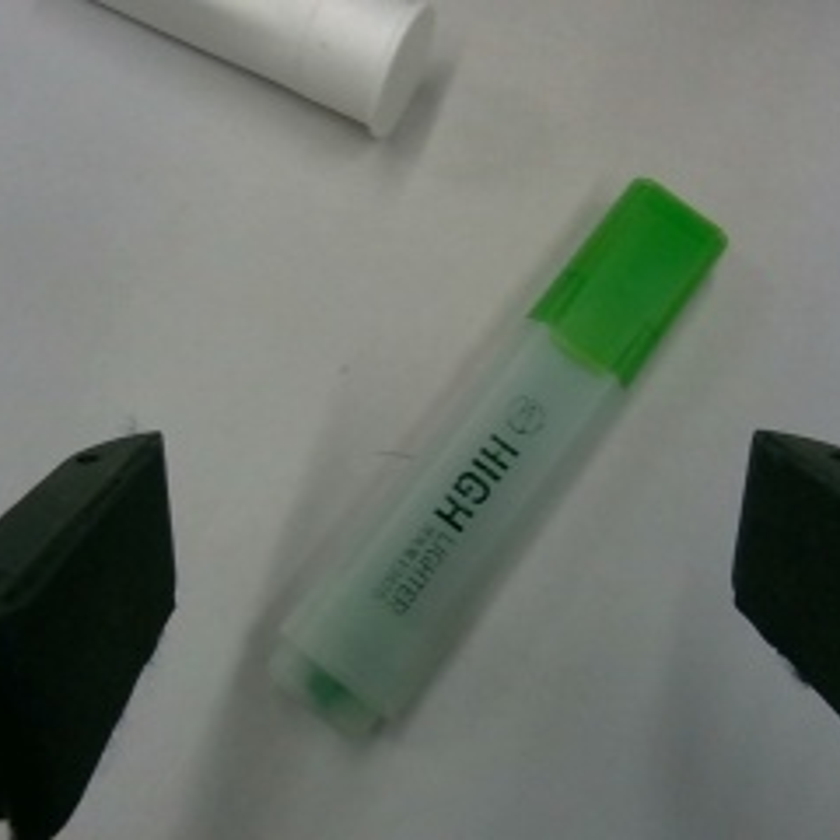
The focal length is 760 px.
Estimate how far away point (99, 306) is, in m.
0.155
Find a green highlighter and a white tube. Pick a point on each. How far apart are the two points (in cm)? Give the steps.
Green highlighter: pixel (372, 631), depth: about 13.1 cm
White tube: pixel (341, 50), depth: about 14.4 cm
Difference across the image: about 10.7 cm
Depth difference = 14.4 - 13.1 = 1.3 cm
Distance = sqrt(difference across the image^2 + depth difference^2) = sqrt(10.7^2 + 1.3^2) = 10.8 cm
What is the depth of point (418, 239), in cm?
16.1
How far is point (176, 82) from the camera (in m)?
0.166
